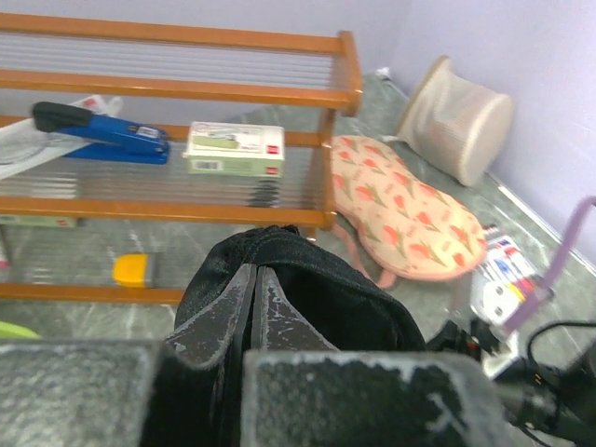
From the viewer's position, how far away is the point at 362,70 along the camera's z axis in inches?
34.75

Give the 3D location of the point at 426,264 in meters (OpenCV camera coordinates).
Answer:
(0.180, 0.057, 0.573)

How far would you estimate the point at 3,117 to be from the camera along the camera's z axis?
477 millimetres

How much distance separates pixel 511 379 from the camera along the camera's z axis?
33.6cm

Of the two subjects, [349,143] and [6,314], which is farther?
[349,143]

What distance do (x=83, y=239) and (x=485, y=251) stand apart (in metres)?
0.589

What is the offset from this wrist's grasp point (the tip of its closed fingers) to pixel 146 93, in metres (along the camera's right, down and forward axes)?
(-0.120, -0.134, 0.201)

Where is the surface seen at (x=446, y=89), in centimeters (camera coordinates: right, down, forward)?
(24.0, -21.7, 66.5)

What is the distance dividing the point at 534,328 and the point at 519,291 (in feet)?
0.177

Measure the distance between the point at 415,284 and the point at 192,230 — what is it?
346 mm

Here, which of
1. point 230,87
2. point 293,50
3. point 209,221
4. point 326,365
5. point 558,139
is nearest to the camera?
point 326,365

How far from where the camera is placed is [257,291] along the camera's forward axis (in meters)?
0.114

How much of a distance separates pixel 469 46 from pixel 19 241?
816mm

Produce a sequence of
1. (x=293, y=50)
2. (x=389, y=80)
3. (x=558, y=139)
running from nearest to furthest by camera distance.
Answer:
(x=293, y=50)
(x=558, y=139)
(x=389, y=80)

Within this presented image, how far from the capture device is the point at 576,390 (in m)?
0.296

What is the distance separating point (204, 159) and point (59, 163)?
17.4 centimetres

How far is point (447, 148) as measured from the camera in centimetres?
66.4

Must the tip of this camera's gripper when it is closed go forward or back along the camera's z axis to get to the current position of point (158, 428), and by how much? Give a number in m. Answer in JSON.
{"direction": "back", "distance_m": 0.112}

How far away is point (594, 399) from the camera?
280 mm

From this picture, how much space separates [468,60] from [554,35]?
0.154 m

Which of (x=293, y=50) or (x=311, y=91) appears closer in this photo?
(x=311, y=91)

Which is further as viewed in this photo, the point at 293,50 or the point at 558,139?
the point at 558,139

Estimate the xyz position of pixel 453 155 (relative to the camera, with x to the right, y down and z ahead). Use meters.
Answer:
(0.249, -0.110, 0.662)

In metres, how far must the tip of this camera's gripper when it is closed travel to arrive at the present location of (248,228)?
0.423

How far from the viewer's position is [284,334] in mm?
83

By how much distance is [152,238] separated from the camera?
0.592 metres

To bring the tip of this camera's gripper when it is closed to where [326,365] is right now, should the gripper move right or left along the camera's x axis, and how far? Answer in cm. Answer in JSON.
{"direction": "right", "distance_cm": 1.7}
